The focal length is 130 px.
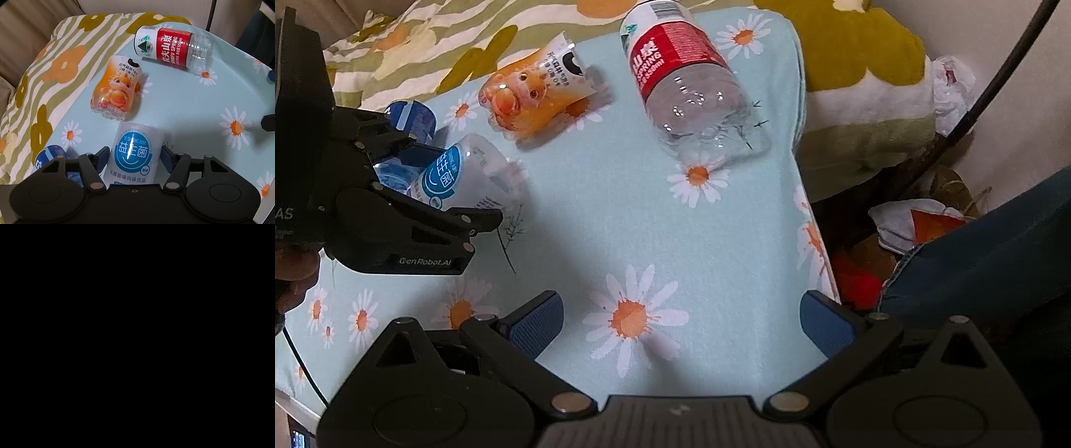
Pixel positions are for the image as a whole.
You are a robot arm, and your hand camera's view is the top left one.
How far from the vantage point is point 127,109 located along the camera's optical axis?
0.543ft

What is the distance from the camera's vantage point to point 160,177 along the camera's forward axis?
0.524 ft

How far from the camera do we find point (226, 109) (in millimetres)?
160

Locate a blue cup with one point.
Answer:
(50,156)

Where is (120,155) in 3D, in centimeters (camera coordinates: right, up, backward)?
(-1.4, -3.4, -11.9)

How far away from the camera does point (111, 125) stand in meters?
0.201

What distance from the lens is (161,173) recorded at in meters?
0.161

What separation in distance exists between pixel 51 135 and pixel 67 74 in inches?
16.78

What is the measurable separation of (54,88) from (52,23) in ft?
3.108

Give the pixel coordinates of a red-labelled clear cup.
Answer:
(173, 47)

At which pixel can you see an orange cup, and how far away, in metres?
[116,89], 0.154 metres

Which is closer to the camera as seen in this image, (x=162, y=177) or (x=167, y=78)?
(x=162, y=177)

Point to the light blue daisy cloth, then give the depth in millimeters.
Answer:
[180, 96], 186 millimeters

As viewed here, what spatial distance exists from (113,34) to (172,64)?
1.417 ft

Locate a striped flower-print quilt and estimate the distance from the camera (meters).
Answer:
(51, 60), 0.627 meters

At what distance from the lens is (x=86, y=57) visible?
535 mm

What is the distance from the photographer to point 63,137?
8.68 inches

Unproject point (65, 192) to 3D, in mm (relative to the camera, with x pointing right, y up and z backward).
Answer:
(-35, -36, -49)

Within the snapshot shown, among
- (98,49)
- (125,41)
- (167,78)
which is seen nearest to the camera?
(167,78)

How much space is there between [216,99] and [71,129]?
0.840 feet

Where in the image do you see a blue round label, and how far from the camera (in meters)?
[135, 151], 0.116 meters

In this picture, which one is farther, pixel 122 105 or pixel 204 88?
pixel 204 88

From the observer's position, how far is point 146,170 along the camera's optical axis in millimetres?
115
